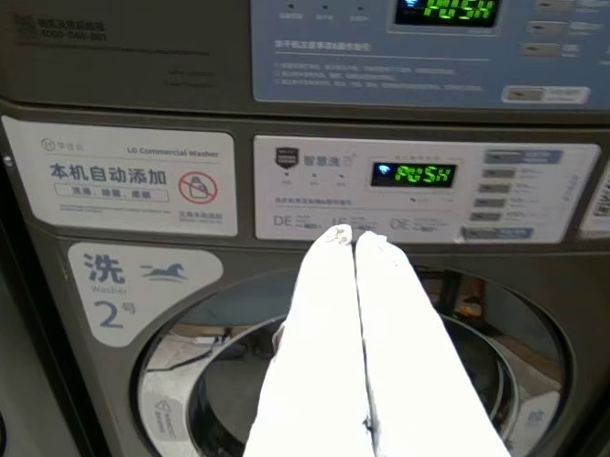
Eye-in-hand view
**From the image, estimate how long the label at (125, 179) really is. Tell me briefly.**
Judging from the image, the label at (125, 179) is about 0.188 metres long.

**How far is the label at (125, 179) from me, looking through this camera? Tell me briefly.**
The distance from the camera to the label at (125, 179) is 0.513 metres.

